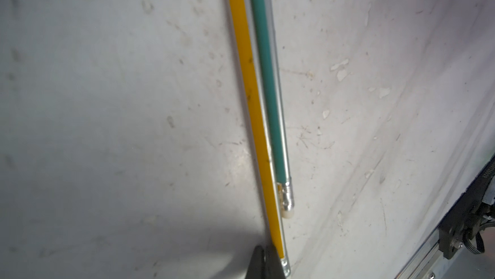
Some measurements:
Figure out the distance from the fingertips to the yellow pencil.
The yellow pencil sits 9.5cm from the gripper's fingertips.
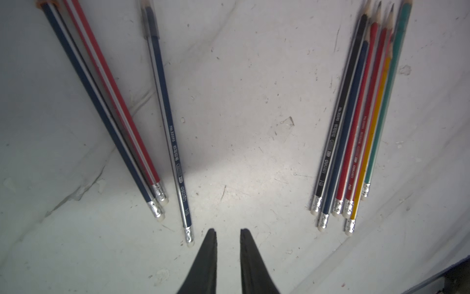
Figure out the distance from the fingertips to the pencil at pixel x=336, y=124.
The pencil at pixel x=336, y=124 sits 12.9cm from the gripper's fingertips.
